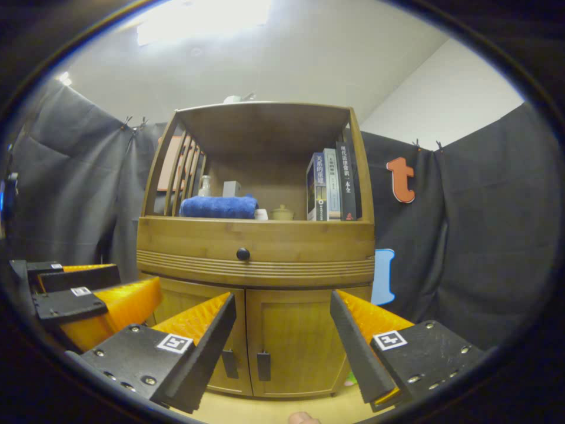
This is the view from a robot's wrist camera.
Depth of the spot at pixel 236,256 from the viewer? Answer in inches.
13.3
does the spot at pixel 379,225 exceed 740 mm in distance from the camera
yes
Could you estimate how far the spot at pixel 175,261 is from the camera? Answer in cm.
32.9
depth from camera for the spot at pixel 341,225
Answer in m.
0.358
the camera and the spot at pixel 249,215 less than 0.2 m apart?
no
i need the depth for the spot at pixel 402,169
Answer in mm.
1062
